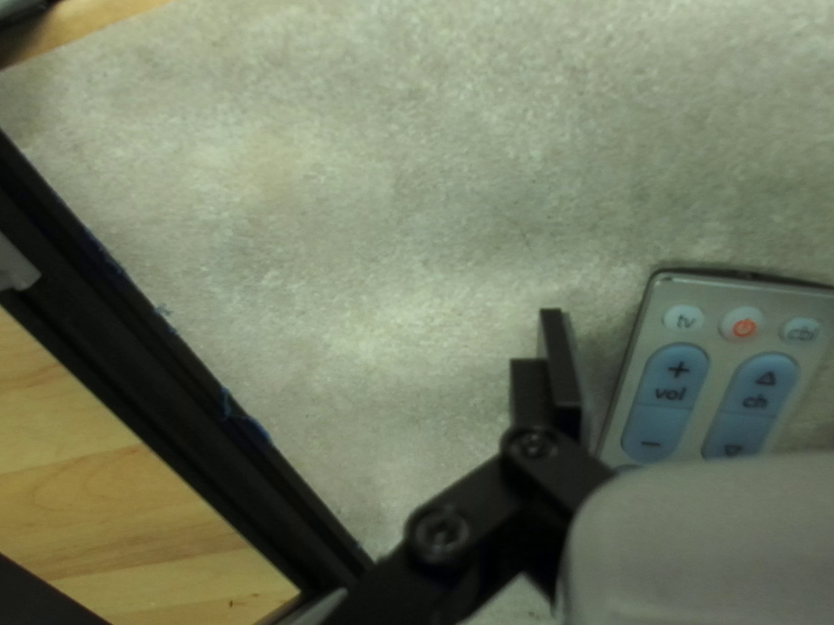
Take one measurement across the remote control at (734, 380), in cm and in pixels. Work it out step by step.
Physical span ≈ 4.8 cm
Edge pixels: (627, 349), (798, 399)
Span in pixels = √((798 − 627)² + (399 − 349)²) = 178 px
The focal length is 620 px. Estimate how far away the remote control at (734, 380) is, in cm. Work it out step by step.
Depth = focal length × physical span / span in pixels = 620 × 4.8 / 178 = 16.7 cm
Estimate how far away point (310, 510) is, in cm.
22.8
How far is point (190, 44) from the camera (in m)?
0.131
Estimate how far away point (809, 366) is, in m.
0.155
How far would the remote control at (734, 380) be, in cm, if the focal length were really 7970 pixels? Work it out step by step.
Depth = focal length × physical span / span in pixels = 7970 × 4.8 / 178 = 214.9 cm
